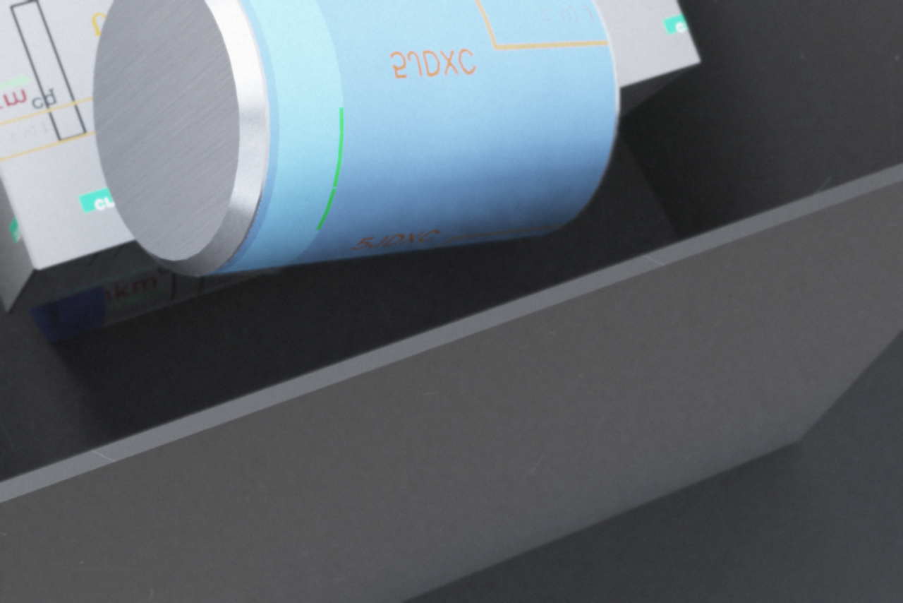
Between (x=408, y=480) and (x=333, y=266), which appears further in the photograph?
(x=333, y=266)

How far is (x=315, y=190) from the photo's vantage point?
444 millimetres

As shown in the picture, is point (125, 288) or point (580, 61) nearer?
point (580, 61)

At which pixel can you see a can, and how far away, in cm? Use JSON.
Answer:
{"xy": [348, 124], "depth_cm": 44.3}

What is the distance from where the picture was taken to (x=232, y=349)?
2.184ft

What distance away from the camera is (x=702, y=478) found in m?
0.682

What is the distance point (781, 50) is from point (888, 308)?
91 millimetres

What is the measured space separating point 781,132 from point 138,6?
0.828ft

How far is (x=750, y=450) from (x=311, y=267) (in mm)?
161

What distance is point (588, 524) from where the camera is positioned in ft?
2.181

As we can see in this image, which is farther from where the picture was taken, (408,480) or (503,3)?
(408,480)

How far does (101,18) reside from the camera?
1.736 ft

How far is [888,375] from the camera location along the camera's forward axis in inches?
28.25

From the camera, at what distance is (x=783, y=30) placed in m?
0.620

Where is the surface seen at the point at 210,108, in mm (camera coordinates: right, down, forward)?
(-53, -42, 439)

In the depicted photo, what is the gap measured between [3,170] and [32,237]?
1.9 centimetres

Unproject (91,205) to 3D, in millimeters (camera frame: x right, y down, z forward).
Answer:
(-93, -25, 518)

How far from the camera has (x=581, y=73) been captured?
0.484 meters
